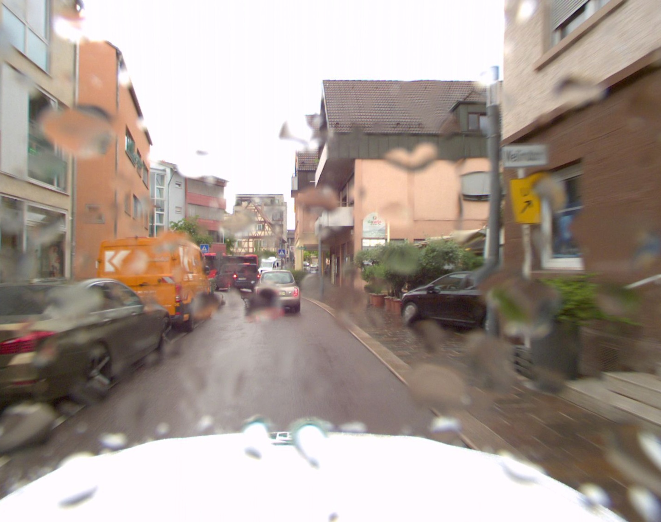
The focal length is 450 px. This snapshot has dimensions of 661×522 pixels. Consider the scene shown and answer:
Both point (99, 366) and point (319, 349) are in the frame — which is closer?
point (99, 366)

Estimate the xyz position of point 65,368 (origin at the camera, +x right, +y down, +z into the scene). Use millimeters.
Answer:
(-2729, 1088, 4281)

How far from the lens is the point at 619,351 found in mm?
5294

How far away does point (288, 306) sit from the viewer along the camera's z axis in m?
15.8

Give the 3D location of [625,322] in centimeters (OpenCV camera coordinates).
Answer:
(311, 66, 519)

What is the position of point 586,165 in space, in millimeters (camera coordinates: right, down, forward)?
(3146, -1181, 6000)

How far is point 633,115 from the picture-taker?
5.22m

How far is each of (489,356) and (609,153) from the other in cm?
317

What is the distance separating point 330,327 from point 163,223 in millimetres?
44497

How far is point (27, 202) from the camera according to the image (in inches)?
421

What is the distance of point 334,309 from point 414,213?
398 inches

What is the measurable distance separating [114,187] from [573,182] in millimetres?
16609

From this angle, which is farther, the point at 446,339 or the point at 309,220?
the point at 309,220

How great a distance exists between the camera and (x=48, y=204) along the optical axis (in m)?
11.7

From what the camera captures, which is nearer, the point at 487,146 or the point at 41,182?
the point at 487,146

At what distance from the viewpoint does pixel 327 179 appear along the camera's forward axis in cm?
2943

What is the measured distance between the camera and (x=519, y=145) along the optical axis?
787 centimetres

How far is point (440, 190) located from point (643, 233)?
19732 mm

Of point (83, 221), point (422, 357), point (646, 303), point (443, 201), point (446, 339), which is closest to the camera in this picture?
point (646, 303)

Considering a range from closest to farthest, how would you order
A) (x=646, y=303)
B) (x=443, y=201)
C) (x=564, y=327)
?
(x=646, y=303)
(x=564, y=327)
(x=443, y=201)

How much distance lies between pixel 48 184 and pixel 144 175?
1857 centimetres

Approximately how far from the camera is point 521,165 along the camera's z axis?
21.1ft

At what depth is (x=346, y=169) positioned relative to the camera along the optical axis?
2661cm
